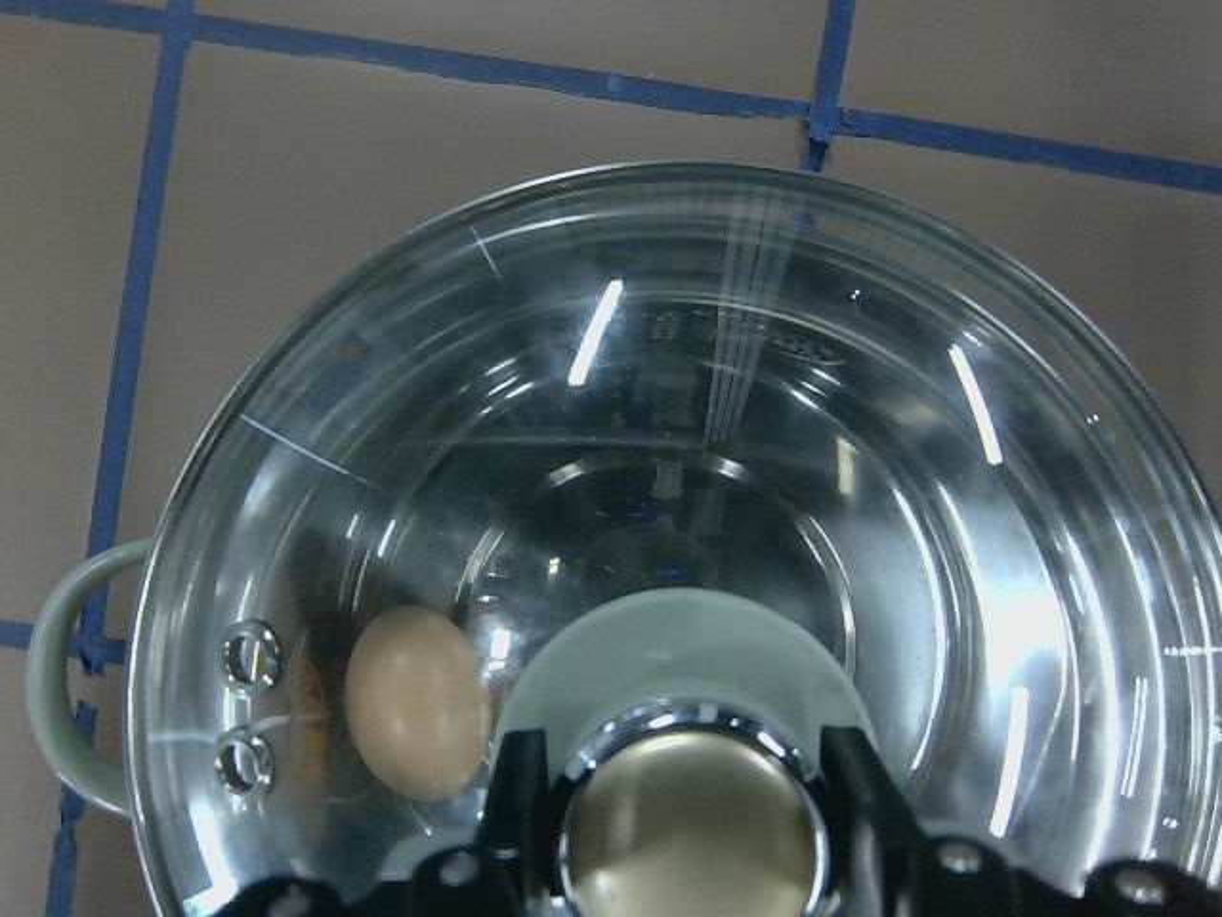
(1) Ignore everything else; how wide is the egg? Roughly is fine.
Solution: 0.04 m
